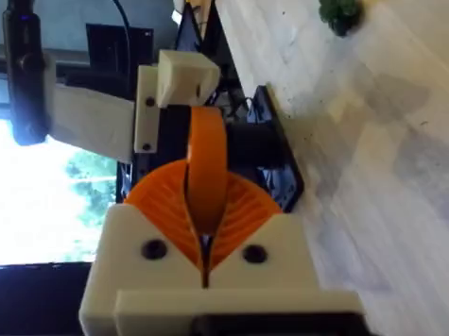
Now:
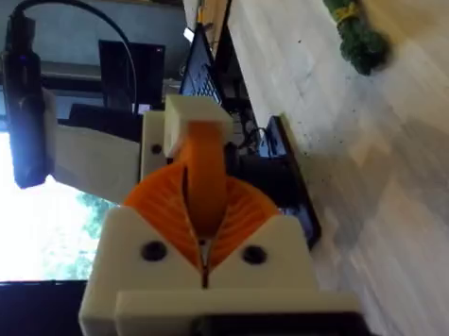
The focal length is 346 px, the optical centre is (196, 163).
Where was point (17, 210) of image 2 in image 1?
[9, 198]
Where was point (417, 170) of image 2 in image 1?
[385, 118]
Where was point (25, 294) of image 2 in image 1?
[21, 277]
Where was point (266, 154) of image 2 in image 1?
[253, 120]
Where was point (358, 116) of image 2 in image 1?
[336, 76]
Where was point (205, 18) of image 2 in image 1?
[193, 0]
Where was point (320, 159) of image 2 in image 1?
[303, 120]
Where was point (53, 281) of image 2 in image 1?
[52, 264]
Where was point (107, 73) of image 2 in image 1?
[95, 55]
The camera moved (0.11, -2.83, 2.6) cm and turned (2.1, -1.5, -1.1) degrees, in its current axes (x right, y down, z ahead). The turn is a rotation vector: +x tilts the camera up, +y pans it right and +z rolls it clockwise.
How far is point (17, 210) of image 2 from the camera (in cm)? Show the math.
In image 1: (9, 198)
Lens distortion: small
Without the rotation = (9, 198) rotated by (-2.1, 1.5, 1.1) degrees = (19, 207)
Parallax in y = 207 − 210 = -3 px, too small to triangulate
Depth ≈ 270.5 cm
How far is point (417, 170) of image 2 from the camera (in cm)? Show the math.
In image 1: (385, 118)
Lens distortion: small
Without the rotation = (385, 118) rotated by (-2.1, 1.5, 1.1) degrees = (397, 134)
Parallax in y = 134 − 170 = -36 px
Pixels from centre = 134 − 163 = -29 px
Depth = (focal length × move down − pixels from centre × move ahead) / parallax = (346 × (-2.83) − (-29) × 2.6) / (-36) = (-979.18 − (-75.4)) / (-36) = -903.78 / (-36) = 25.1 cm
